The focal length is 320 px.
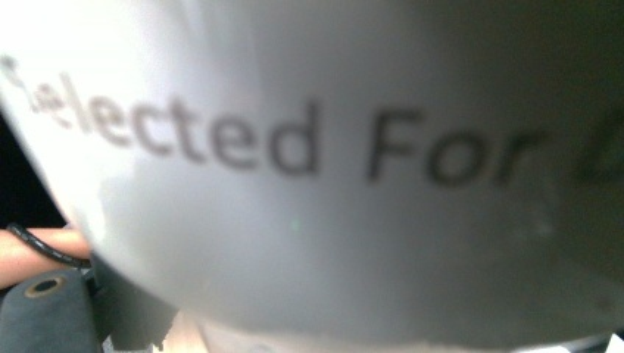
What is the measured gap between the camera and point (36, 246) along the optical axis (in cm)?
39.3

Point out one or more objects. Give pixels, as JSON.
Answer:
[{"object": "printed wall", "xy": [317, 147]}]

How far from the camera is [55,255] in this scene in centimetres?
39.7

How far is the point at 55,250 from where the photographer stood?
15.75 inches
